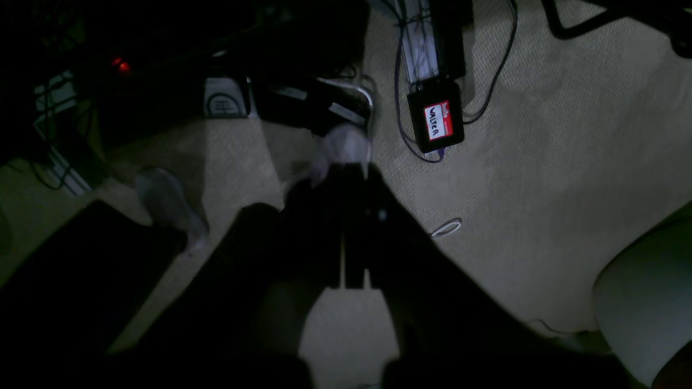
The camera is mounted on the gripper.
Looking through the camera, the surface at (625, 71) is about 26 cm away.
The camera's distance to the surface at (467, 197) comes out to 33 cm.
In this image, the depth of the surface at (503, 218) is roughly 34 cm.
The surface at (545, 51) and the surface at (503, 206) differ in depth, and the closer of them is the surface at (545, 51).
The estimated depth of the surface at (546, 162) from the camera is 30 cm.
